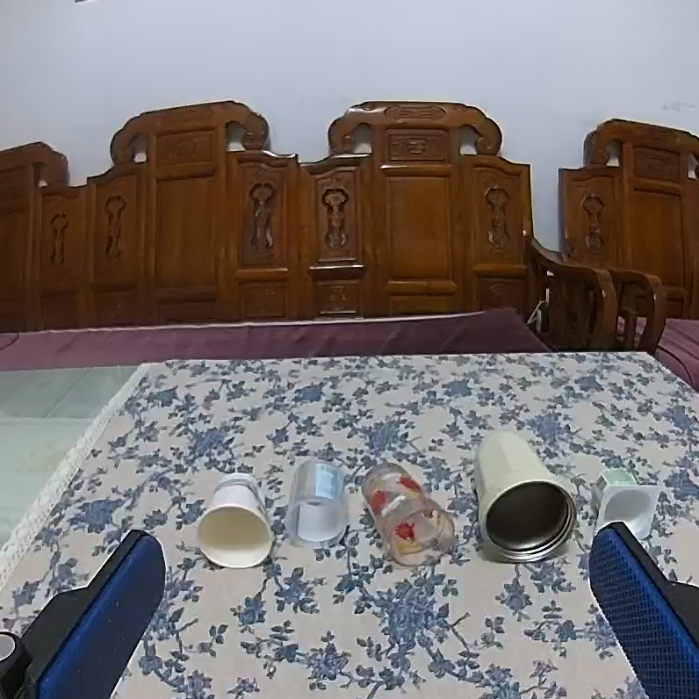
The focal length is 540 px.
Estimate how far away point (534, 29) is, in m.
1.40
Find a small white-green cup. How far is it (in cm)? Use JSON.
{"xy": [626, 507], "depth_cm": 50.0}
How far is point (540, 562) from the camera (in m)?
0.48
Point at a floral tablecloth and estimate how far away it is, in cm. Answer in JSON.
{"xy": [380, 680], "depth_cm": 36.1}
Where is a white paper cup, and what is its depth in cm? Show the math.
Location: (233, 536)
Endpoints: (220, 482), (244, 568)
Apparent size = √((244 − 220)² + (568 − 482)²) = 89 px
Real size ≈ 8.4 cm
Distance = focal length × real size ÷ apparent size = 540 × 8.4 ÷ 89 = 51.0 cm
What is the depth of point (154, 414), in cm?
76.1
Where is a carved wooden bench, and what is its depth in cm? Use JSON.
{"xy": [240, 241], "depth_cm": 154.4}
